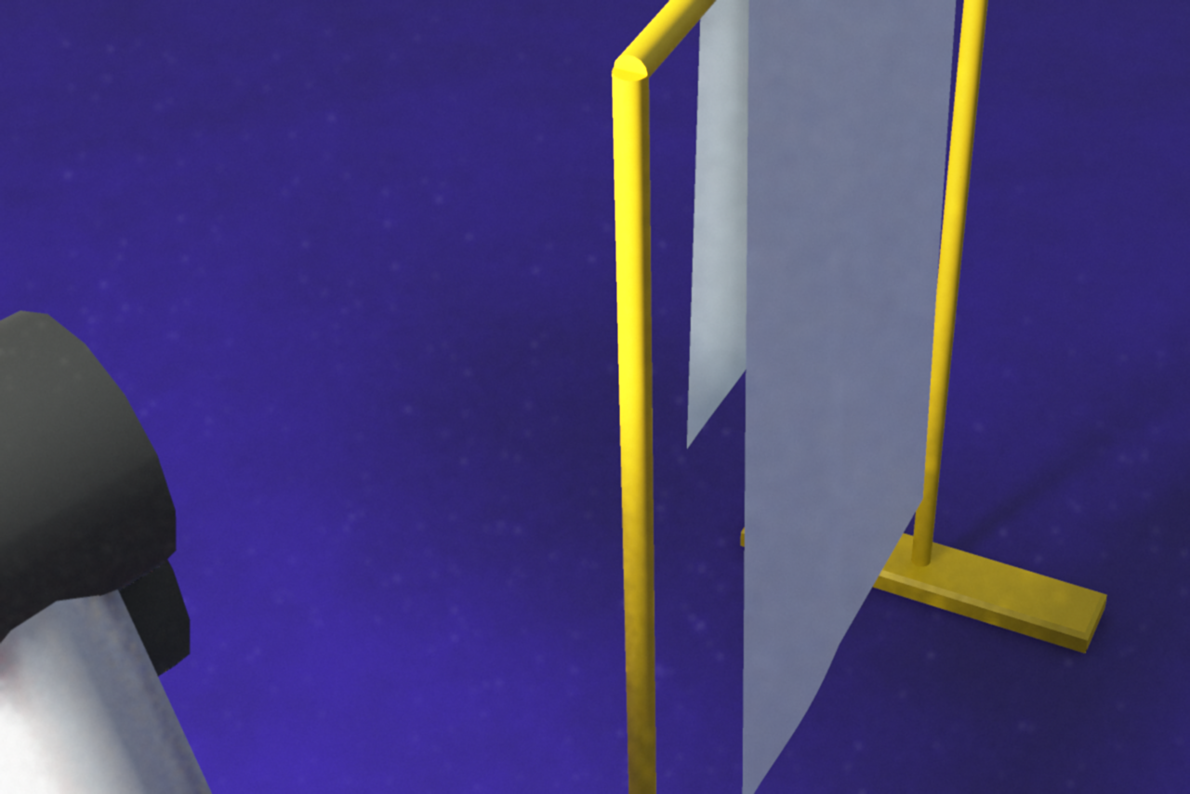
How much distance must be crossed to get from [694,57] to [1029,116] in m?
0.204

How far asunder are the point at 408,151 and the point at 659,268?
0.183 meters

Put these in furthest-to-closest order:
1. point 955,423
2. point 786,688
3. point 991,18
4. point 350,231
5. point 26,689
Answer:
point 991,18, point 350,231, point 955,423, point 786,688, point 26,689

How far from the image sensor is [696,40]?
133.6cm

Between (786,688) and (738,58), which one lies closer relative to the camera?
(738,58)

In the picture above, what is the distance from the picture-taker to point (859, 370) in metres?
0.735

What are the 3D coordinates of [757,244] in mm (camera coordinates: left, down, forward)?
(-45, -42, 606)

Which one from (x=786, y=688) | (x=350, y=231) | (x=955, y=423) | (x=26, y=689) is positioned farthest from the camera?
(x=350, y=231)

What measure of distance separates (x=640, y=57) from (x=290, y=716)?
48.7cm

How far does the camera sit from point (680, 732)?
2.987 ft

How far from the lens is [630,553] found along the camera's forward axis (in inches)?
23.76

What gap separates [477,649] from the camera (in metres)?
0.949

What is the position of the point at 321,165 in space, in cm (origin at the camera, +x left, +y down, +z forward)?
(15.5, -13.2, 124.2)

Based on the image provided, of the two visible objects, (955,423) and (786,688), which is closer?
(786,688)

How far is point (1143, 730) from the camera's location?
0.905m

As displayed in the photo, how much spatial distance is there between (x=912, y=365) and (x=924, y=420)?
0.045 m

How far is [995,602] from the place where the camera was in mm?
947

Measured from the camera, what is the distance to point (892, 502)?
82.4cm

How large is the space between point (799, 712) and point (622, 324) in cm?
26.6

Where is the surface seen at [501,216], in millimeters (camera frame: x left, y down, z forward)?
(51, -99, 1199)

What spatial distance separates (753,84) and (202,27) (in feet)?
2.810

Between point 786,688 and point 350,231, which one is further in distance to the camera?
point 350,231

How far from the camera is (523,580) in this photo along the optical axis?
0.981 meters
